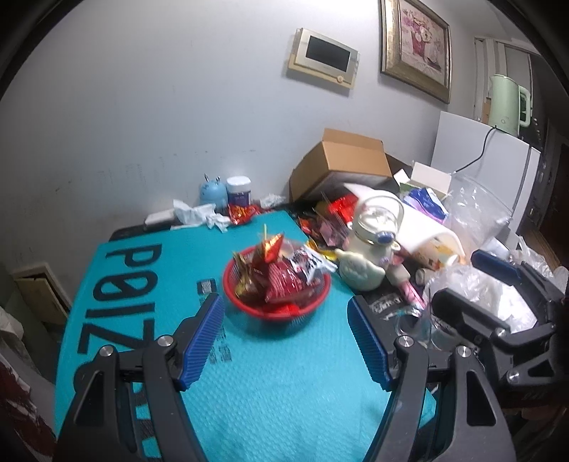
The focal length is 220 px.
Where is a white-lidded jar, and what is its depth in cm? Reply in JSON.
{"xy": [238, 185], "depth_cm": 60.1}
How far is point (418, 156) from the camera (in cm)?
85.7
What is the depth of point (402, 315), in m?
0.293
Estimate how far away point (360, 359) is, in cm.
28.7
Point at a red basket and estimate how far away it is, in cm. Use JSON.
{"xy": [271, 311], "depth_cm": 29.7}
